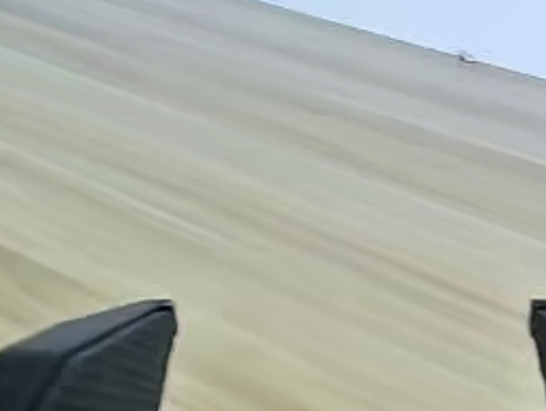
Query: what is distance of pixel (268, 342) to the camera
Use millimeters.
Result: 253 mm.
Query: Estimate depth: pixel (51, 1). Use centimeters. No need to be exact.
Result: 67 cm.
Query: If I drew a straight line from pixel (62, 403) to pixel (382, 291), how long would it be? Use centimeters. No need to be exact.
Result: 23 cm.
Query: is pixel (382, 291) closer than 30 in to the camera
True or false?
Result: True.
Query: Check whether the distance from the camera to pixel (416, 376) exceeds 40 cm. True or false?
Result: False.
